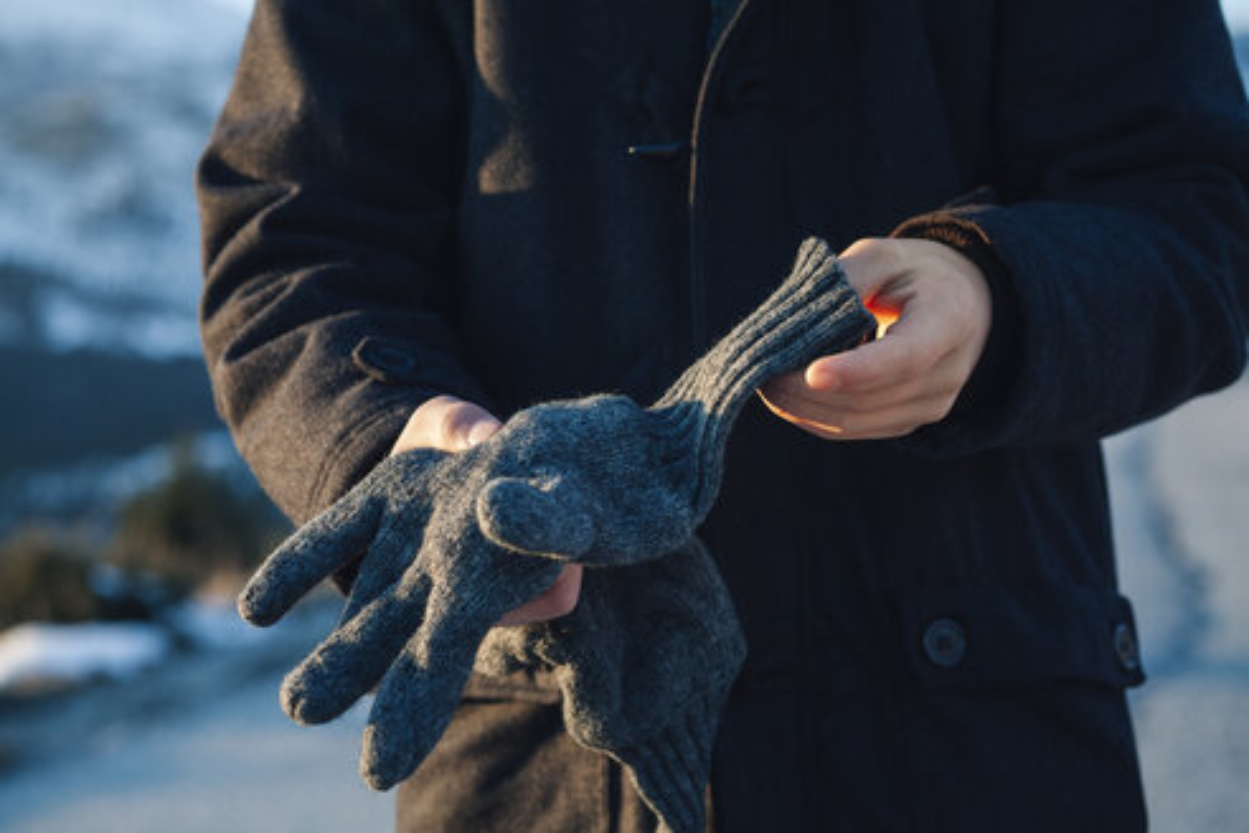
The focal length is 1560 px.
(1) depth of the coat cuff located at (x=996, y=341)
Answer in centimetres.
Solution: around 66.9cm
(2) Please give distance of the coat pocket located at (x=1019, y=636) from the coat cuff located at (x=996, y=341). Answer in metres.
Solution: around 0.132m
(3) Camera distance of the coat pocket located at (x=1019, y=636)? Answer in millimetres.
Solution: around 688mm
